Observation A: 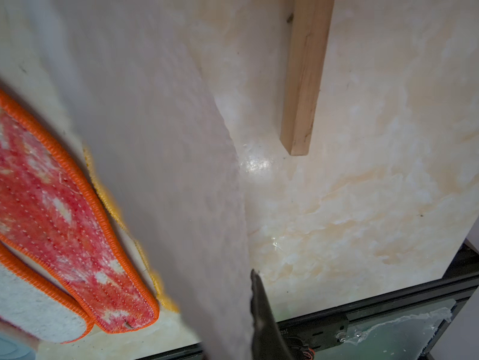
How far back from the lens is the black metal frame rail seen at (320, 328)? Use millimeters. About 277mm
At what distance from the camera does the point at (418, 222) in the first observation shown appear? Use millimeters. About 215mm
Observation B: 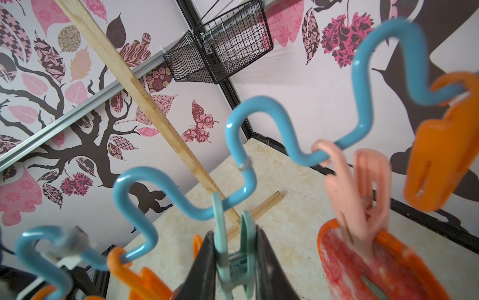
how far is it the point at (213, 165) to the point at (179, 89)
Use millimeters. About 344mm
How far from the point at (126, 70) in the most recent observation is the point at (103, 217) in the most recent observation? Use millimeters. About 632mm
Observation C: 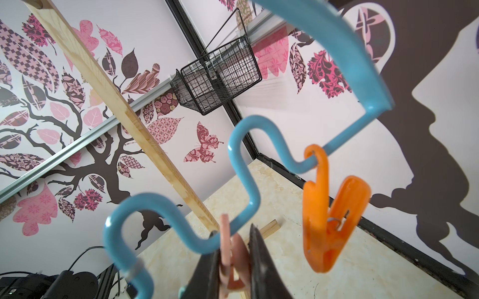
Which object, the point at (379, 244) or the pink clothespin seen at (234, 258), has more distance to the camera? The point at (379, 244)
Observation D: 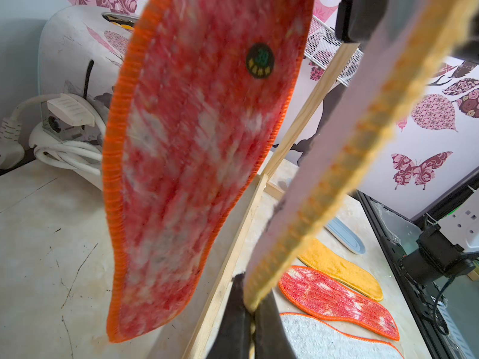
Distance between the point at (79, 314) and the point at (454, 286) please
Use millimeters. About 858mm
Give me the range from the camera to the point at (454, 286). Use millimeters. About 554mm
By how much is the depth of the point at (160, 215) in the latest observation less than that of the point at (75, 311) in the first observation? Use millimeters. 96mm
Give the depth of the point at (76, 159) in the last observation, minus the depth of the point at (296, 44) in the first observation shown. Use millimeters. 129mm
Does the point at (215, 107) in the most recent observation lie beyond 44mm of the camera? Yes
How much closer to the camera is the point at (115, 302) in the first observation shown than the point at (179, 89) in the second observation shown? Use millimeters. 458mm
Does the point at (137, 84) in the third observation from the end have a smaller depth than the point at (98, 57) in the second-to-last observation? Yes
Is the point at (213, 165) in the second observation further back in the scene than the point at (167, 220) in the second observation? Yes
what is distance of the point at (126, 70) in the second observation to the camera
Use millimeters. About 270mm
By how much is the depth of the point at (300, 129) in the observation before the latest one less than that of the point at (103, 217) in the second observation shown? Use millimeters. 226mm
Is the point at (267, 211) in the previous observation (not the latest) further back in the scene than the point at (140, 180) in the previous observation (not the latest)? No
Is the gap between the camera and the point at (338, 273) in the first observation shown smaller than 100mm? No
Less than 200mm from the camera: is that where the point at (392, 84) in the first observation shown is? Yes
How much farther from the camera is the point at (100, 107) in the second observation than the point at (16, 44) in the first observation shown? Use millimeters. 456mm
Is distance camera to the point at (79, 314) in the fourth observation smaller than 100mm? No
